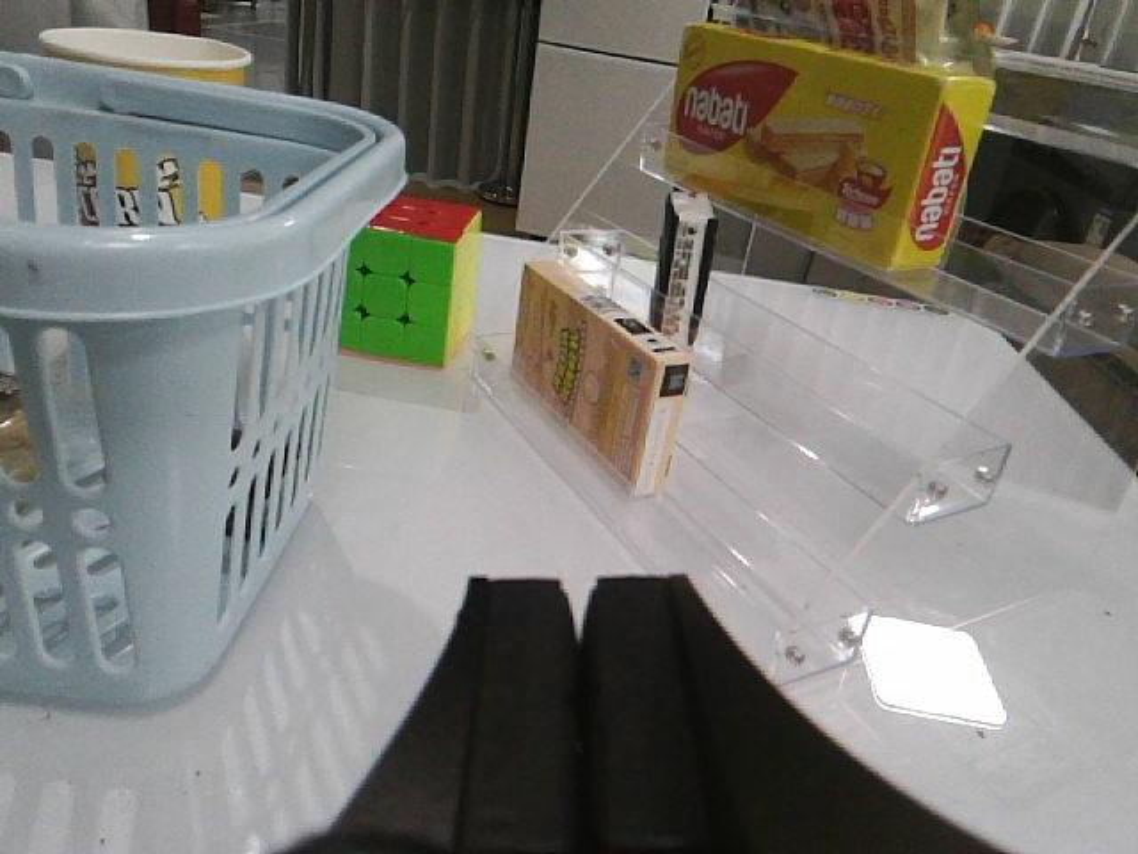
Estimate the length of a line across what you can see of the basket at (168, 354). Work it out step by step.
Real size: about 25.2 cm
Edge pixels: (202, 84), (202, 678)
Size in the image = 678 - 84 = 594 px
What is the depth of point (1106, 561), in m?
0.50
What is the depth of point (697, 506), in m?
0.49
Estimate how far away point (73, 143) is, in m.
0.40
